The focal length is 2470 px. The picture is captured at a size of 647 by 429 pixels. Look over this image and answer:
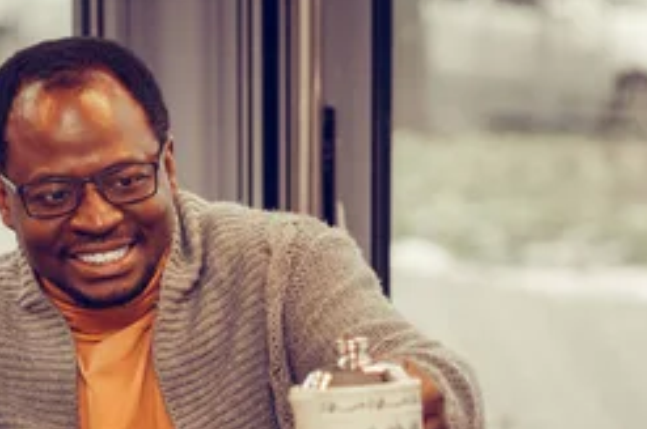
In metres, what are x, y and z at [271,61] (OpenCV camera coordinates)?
(-0.09, -0.26, 4.18)

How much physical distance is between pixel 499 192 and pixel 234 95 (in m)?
0.48

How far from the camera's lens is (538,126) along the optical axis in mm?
3990

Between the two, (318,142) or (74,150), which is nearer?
(74,150)

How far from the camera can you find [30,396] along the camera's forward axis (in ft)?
9.77

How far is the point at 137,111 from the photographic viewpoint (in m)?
2.97

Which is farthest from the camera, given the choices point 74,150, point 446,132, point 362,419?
point 446,132

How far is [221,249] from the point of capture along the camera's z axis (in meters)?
3.11

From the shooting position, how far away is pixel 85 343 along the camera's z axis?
3071 millimetres

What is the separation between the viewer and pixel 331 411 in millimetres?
2096

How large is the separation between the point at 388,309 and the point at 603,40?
0.98m

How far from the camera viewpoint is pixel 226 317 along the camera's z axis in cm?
307

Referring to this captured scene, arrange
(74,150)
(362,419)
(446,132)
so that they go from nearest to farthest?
(362,419) → (74,150) → (446,132)

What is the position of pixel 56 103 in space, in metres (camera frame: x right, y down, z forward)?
(-0.32, -0.13, 2.94)

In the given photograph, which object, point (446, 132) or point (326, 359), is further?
point (446, 132)

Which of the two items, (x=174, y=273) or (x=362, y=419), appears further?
(x=174, y=273)

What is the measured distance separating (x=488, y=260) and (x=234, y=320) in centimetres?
104

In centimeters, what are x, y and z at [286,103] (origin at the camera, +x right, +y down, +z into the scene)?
(-6, -19, 417)

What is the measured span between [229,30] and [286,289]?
1.17 metres

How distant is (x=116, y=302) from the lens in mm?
2984

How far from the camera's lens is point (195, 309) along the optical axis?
10.0ft

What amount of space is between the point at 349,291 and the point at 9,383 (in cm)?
43

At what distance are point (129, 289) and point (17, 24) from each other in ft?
4.30
